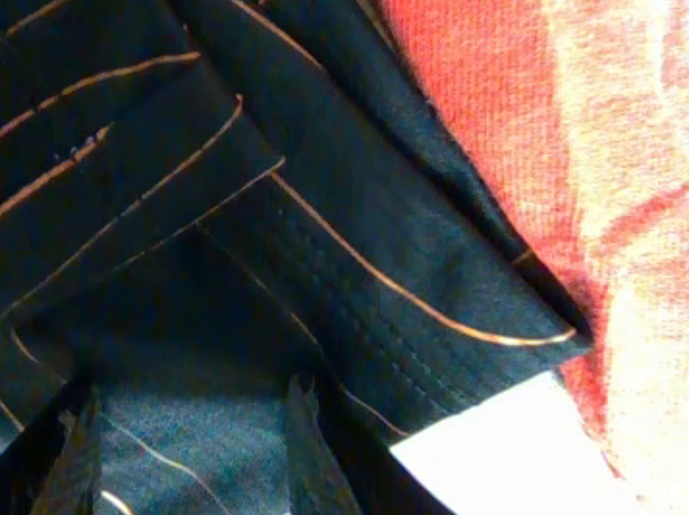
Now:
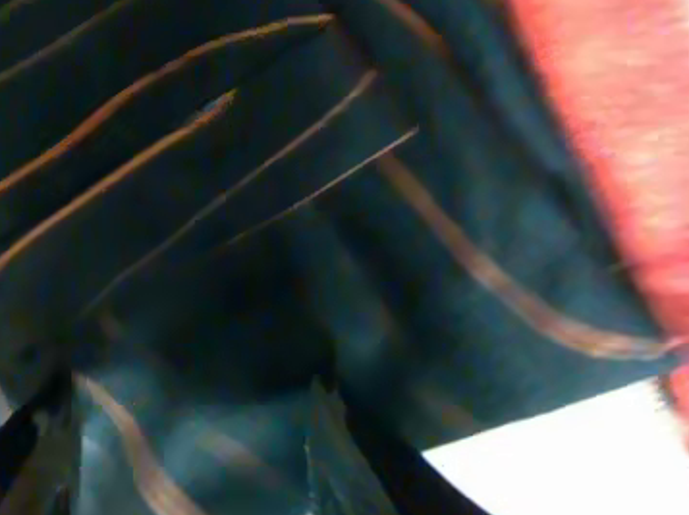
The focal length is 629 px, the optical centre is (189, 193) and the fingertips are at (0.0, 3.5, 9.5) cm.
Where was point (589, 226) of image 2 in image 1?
[482, 221]
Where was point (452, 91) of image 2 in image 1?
[334, 103]
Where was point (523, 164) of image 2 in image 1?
[411, 168]
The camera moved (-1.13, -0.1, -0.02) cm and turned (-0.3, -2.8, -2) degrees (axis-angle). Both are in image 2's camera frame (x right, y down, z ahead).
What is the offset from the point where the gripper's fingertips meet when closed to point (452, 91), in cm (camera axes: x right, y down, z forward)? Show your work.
Same point in image 1: (334, 103)
Lens distortion: small
With the camera's turn undone = (334, 103) rotated by (0.3, 2.8, 2) degrees = (370, 104)
Parallax in x = 370 − 452 = -82 px
Pixels from centre = 370 − 189 = 181 px
Depth = (focal length × move right − pixels from centre × move ahead) / parallax = (629 × (-1.13) − 181 × (-0.02)) / (-82) = (-710.77 − (-3.62)) / (-82) = -707.15 / (-82) = 8.6 cm
Right of the camera = (x − centre x) × depth / focal length = (452 − 189) × 8.6 / 629 = 3.6 cm
Down from the camera = (y − centre y) × depth / focal length = (91 − 193) × 8.6 / 629 = -1.4 cm
Offset = (right, down, depth) − fingertips = (3.6, -1.4, 8.6) − (0.0, 3.5, 9.5) = (3.6, -4.9, -0.9) cm
If I closed now, would that point be between the fingertips? no
